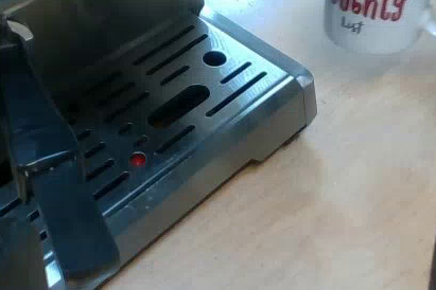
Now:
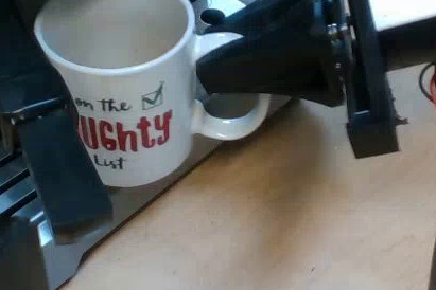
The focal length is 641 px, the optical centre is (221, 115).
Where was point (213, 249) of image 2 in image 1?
[217, 285]
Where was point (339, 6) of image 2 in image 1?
moved
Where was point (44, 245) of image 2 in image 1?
[52, 283]
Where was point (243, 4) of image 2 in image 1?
[243, 46]
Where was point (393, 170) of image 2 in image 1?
[391, 206]
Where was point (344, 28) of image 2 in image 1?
moved
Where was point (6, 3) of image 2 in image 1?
[20, 60]
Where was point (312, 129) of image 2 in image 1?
[312, 166]
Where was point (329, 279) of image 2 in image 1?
out of view
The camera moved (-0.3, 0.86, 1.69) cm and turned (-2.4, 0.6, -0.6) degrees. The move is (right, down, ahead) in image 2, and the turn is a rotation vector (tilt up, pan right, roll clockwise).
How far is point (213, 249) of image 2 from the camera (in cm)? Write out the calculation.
In image 1: (217, 285)
Lens distortion: small
With the camera's turn undone = (217, 285) rotated by (2.4, -0.6, 0.6) degrees = (209, 256)
Parallax in y = 256 - 249 = 7 px, too small to triangulate
Estimated depth ≈ 41.6 cm
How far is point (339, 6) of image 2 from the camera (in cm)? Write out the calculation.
In image 1: it moved, so can't triangulate
Estimated depth ≈ 30.5 cm
